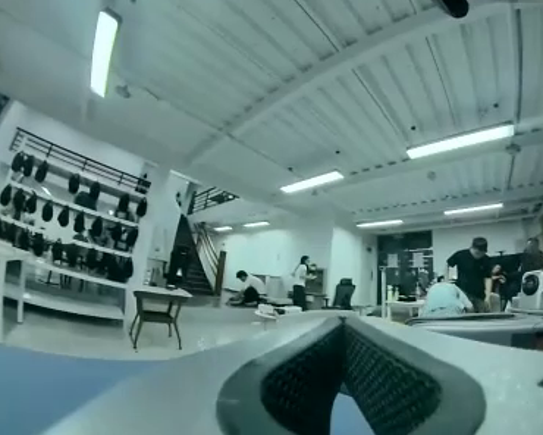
- camera depth of the small table seen at (160, 307): 9.8ft
- dist the spot at pixel (351, 100) to the small table seen at (160, 307): 11.7ft
- Euclidean the spot at pixel (392, 146)–the spot at pixel (307, 49): 5.8ft
- the spot at pixel (307, 49) distance from lens: 5.5ft
- dist the spot at pixel (203, 87) to the spot at pixel (200, 157): 4.6ft
- the spot at pixel (351, 100) camera depth: 6.9ft
